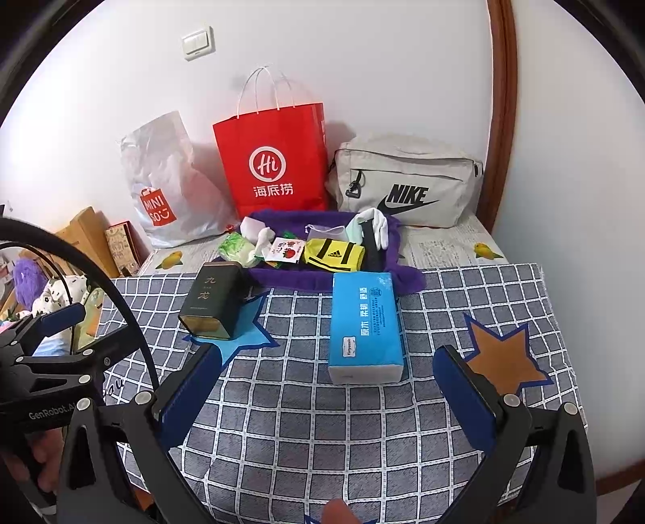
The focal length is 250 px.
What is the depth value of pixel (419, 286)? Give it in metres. 0.405 m.
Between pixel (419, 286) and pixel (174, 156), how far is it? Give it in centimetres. 56.0 cm
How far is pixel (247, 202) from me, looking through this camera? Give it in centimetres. 57.6 cm, roughly.
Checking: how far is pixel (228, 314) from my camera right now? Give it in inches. The depth is 14.2 in.
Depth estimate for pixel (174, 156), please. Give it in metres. 0.416 m.
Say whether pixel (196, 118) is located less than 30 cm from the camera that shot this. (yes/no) no
